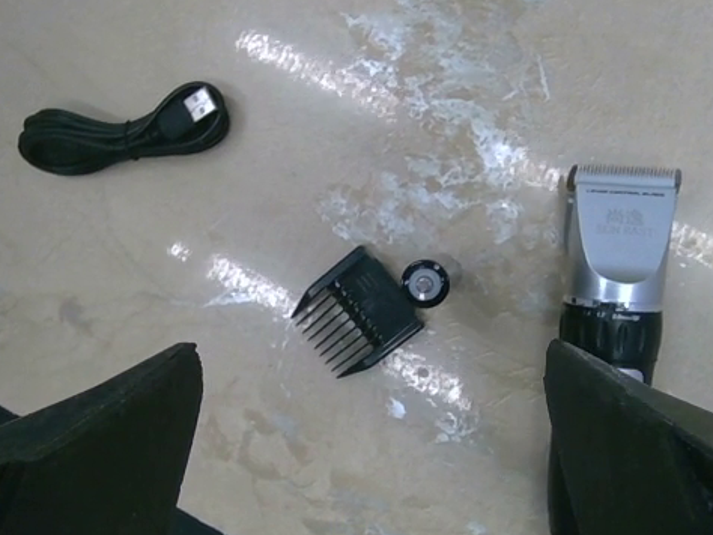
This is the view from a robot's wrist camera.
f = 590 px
The point at (346, 430) is how far from the camera?
Answer:
29.7 centimeters.
Looking at this photo, what's the depth of the point at (233, 289)?
Answer:
30.6 centimeters.
Which has more distance from the camera: the point at (229, 166) or the point at (552, 532)?
Answer:
The point at (229, 166).
Let me know the depth of the point at (112, 65).
Answer:
31.3 centimeters.
I need the actual distance from the point at (552, 532) to the point at (268, 453), not the on-screen one.
Answer:
14.4 centimeters.
Could you estimate how far the point at (80, 412) is from the camera?
Answer:
9.7 centimeters.
Could you work out the distance between the point at (112, 65) and the point at (346, 430)?
Answer:
22.4 centimeters.
how far apart the point at (233, 289) and the point at (80, 412)
Answer:
21.0 centimeters.
